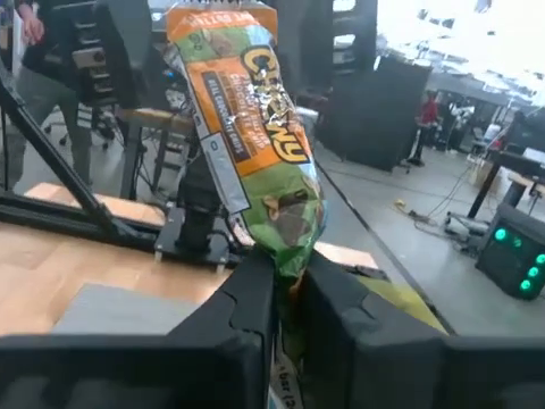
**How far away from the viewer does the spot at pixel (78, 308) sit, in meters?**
0.453

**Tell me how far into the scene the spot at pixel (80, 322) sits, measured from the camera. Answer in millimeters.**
434

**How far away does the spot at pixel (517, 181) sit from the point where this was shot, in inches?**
135.0

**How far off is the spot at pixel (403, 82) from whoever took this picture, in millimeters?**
5008

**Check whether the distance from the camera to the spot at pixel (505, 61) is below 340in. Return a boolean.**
true

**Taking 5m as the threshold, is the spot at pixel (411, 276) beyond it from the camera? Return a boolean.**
false

